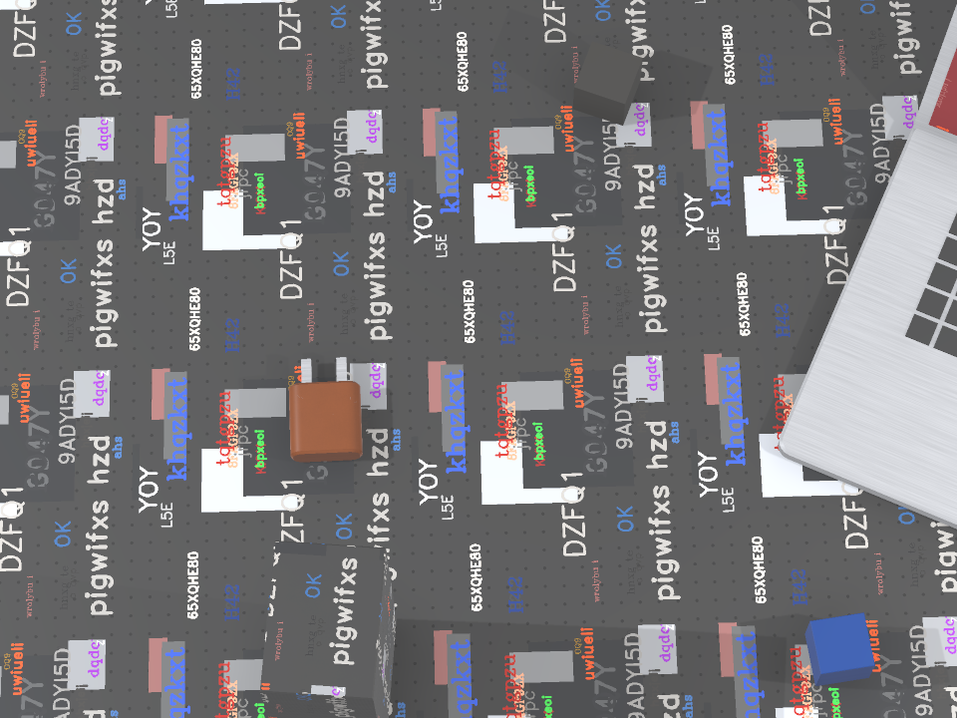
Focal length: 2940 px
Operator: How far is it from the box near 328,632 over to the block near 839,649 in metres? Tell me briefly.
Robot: 0.33 metres
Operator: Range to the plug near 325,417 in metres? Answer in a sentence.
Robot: It's roughly 1.82 metres from the lens.
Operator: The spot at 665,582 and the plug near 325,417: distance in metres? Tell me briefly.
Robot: Best guess: 0.23 metres.
